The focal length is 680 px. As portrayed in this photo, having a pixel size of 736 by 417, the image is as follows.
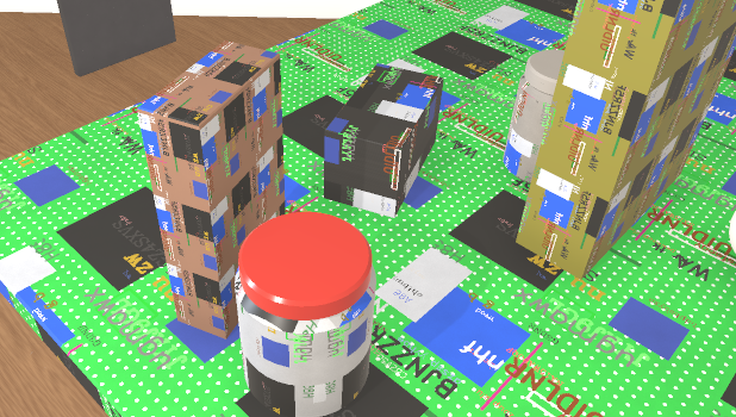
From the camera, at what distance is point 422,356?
18.18 inches

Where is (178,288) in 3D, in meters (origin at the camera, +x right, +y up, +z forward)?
(-0.126, -0.053, 0.449)

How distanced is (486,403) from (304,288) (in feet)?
0.512

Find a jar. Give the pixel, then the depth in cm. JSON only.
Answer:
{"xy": [305, 312], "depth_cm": 35.7}

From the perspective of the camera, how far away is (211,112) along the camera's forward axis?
359 mm

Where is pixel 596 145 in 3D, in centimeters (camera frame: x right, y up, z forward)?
(15.4, 4.2, 45.9)

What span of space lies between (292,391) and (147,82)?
2.290 metres

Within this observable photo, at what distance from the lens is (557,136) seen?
47.6cm

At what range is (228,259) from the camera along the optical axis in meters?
0.429

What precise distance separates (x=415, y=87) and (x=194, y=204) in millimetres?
268

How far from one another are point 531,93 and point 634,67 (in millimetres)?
149

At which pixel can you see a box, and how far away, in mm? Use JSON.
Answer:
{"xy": [381, 139], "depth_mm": 529}

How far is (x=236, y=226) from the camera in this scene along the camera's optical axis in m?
0.427

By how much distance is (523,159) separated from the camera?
1.955 feet

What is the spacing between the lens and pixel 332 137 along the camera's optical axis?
1.765 ft

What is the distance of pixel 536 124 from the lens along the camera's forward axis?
22.41 inches

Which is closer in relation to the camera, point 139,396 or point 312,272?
point 312,272
